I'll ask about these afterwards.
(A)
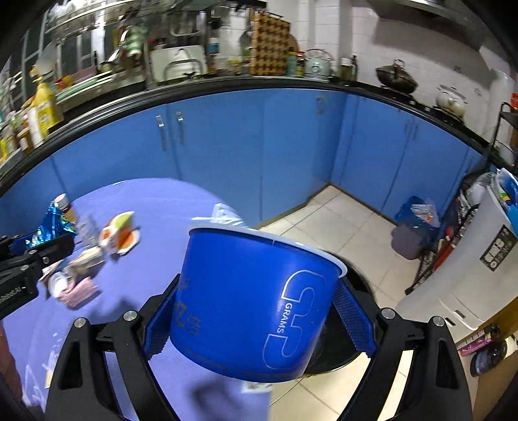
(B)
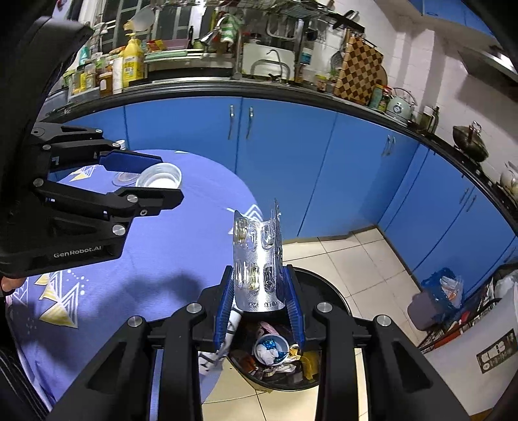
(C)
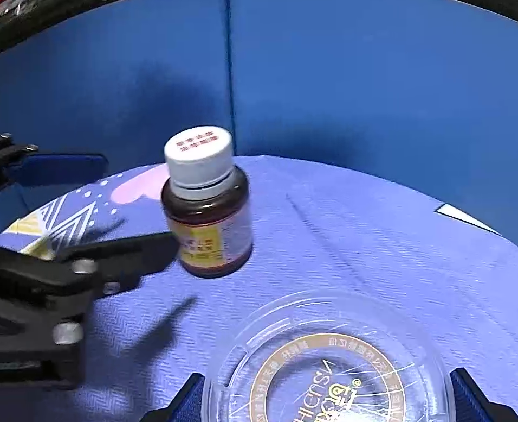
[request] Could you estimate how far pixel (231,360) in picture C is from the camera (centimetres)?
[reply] 12 cm.
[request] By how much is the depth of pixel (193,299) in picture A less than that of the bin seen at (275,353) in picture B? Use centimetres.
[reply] 30 cm.
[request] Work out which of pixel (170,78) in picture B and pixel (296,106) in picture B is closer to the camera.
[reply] Pixel (296,106) in picture B.
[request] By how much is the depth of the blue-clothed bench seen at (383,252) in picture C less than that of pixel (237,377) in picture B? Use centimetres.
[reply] 28 cm.
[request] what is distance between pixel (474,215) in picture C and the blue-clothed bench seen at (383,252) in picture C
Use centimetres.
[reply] 21 cm.
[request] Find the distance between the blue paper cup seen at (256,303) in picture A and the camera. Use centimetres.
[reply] 6 cm.
